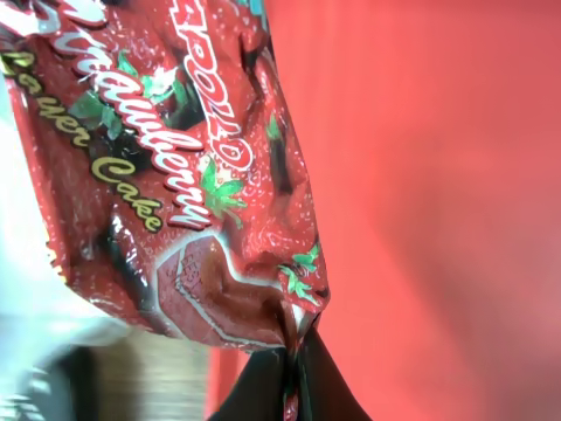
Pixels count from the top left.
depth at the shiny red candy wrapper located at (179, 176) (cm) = 8.4
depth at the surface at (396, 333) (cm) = 22.7
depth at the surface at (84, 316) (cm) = 24.0
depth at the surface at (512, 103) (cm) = 22.6
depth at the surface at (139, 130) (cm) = 8.3
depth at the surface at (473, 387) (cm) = 22.2
